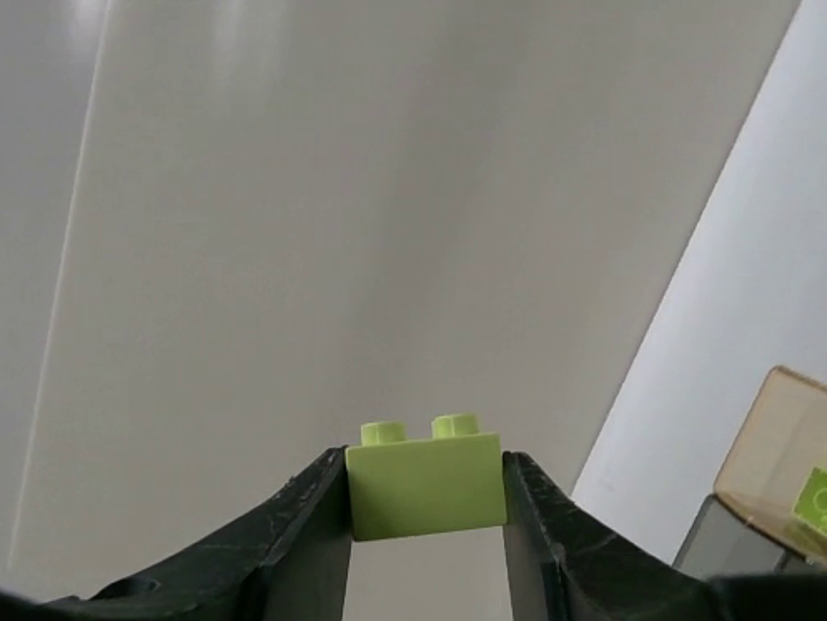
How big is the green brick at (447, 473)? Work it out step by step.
True span ~ 3.2 cm
Endpoints: (349, 484), (502, 467)
Apparent span = sqrt((502 - 349)**2 + (484 - 467)**2) = 154 px
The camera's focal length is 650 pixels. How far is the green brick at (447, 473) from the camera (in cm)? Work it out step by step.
Depth = focal length * true span / apparent span = 650 * 3.2 / 154 = 13.5 cm
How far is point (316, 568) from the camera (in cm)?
10.8
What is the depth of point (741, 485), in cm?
37.3
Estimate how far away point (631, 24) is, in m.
0.548
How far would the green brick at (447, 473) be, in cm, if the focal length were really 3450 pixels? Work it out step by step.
Depth = focal length * true span / apparent span = 3450 * 3.2 / 154 = 71.7 cm
